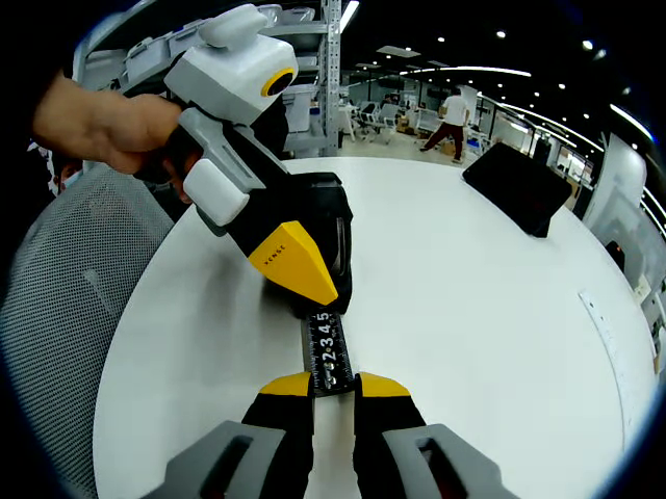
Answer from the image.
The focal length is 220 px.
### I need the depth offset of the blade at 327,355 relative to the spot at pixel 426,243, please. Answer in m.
-0.114 metres.

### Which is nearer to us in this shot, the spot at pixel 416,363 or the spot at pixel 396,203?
The spot at pixel 416,363.

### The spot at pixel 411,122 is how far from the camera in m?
3.728 metres.

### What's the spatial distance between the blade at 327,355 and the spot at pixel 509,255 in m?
0.266 metres.

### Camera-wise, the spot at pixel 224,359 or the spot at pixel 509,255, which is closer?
The spot at pixel 224,359.

